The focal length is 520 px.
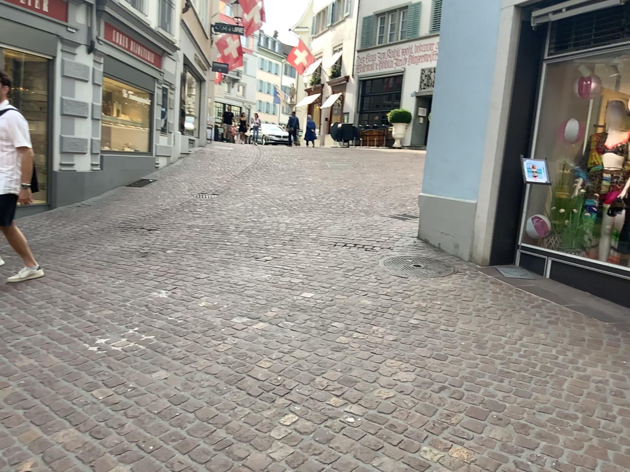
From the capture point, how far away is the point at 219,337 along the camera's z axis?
137 inches

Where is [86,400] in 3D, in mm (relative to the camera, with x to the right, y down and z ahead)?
(-1142, 841, 2670)

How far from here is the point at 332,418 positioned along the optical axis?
98.0 inches

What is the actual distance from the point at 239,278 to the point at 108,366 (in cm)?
186

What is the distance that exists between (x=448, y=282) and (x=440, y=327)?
1.19 m

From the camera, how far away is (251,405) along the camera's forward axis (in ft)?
8.55

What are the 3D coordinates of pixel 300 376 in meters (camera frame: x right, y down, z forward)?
(-0.05, 0.78, 2.92)

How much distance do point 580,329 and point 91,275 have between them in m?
4.17

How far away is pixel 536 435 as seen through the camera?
7.79 ft

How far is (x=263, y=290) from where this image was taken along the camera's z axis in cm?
447

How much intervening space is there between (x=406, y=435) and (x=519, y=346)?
56.0 inches

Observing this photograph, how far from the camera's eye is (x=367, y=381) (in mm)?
2869

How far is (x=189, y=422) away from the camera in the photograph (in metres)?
2.45

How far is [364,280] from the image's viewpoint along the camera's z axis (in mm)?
4801

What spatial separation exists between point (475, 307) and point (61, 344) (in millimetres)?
3039

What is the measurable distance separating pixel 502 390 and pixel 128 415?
1.92 metres

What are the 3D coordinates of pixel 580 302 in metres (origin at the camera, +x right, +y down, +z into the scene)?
(2.32, 0.57, 4.48)

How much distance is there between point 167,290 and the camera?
14.7 ft
